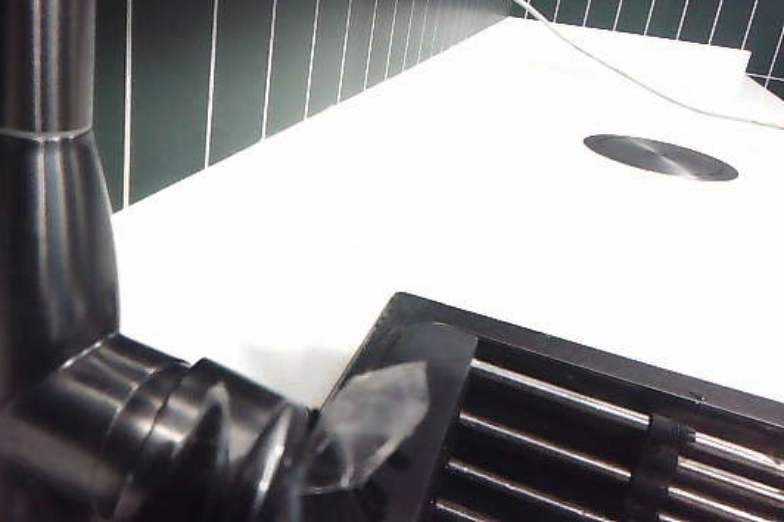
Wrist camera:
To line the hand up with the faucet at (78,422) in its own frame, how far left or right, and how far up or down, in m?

0.045 m left; 0.041 m down

